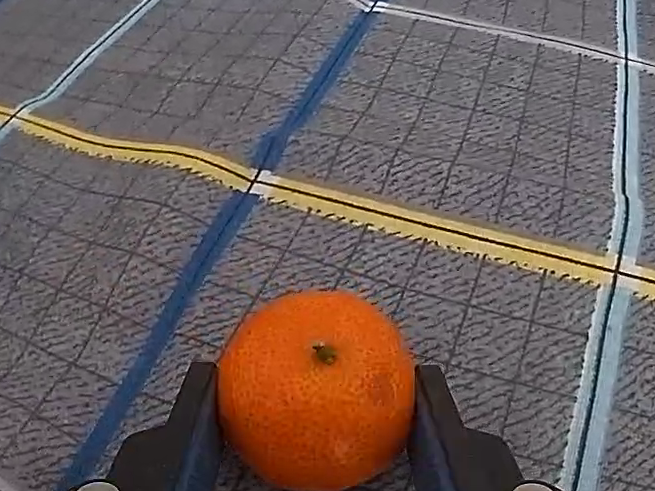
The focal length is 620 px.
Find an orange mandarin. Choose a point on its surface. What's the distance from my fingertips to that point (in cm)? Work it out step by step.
Where the fingertips would meet: pixel (316, 389), depth: about 12.9 cm
Orange mandarin: pixel (317, 405), depth: about 9.9 cm
Forward = object depth - fingertip depth = 9.9 - 12.9 = -3.0 cm
Right of the fingertips: about 0.0 cm
Down from the fingertips: about -0.6 cm
Distance = sqrt(forward^2 + right^2 + down^2) = sqrt((-3.0)^2 + 0.0^2 + (-0.6)^2) = 3.1 cm
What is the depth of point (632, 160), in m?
0.17
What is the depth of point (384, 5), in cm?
24.1
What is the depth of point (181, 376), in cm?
13.8
